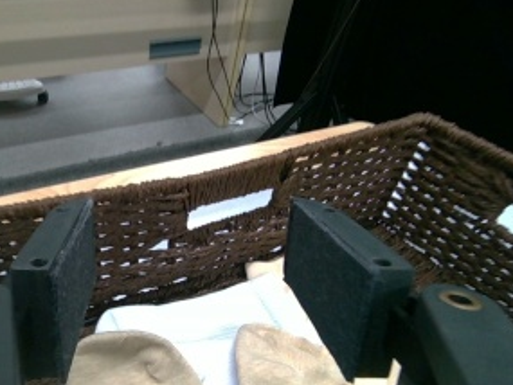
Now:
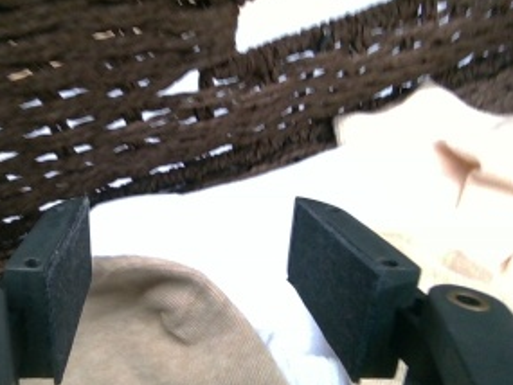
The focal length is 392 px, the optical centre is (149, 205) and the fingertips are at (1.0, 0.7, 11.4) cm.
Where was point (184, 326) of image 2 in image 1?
[159, 371]
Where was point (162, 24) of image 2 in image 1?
[152, 219]
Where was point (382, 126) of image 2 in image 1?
[274, 268]
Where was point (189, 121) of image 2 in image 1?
[162, 264]
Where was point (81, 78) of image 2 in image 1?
[112, 242]
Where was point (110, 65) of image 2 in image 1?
[126, 236]
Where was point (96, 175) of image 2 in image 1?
[108, 291]
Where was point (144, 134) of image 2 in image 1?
[138, 269]
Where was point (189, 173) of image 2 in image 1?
[161, 293]
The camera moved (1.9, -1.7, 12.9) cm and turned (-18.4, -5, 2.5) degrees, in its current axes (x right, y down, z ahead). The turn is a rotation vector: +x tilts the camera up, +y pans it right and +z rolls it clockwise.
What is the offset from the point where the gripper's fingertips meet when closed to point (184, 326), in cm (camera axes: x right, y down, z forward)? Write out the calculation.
Same point in image 1: (159, 371)
Lens distortion: small
Corrected for the turn = (159, 371) rotated by (18.4, 5, -2.5) degrees = (196, 235)
Shift in y = 235 − 326 = -91 px
Pixels from centre = 235 − 205 = 30 px
Depth = (focal length × move down − pixels from centre × move ahead) ÷ shift = (392 × (-1.7) − 30 × 12.9) ÷ (-91) = (-666.4 − 387) ÷ (-91) = -1053.4 ÷ (-91) = 11.6 cm
Right of the camera = (x − centre x) × depth ÷ focal length = (184 − 149) × 11.6 ÷ 392 = 1.0 cm
Down from the camera = (y − centre y) × depth ÷ focal length = (326 − 205) × 11.6 ÷ 392 = 3.6 cm
From the fingertips = (right, down, depth) − fingertips = (1.0, 3.6, 11.6) − (1.0, 0.7, 11.4) = (0.0, 2.9, 0.2) cm
Between the fingers? no
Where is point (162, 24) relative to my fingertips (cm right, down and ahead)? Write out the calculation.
Same point in image 1: (152, 219)
Lens distortion: small
Corrected for the turn = (152, 219) rotated by (18.4, 5, -2.5) degrees = (185, 89)
Shift in y = 89 − 24 = 65 px
Pixels from centre = 89 − 205 = -116 px
Depth = (focal length × move down − pixels from centre × move ahead) ÷ shift = (392 × (-1.7) − (-116) × 12.9) ÷ 65 = (-666.4 − (-1496.4)) ÷ 65 = 830 ÷ 65 = 12.8 cm
Right of the camera = (x − centre x) × depth ÷ focal length = (162 − 149) × 12.8 ÷ 392 = 0.4 cm
Down from the camera = (y − centre y) × depth ÷ focal length = (24 − 205) × 12.8 ÷ 392 = -5.9 cm
From the fingertips = (right, down, depth) − fingertips = (0.4, -5.9, 12.8) − (1.0, 0.7, 11.4) = (-0.6, -6.6, 1.4) cm
Between the fingers? no
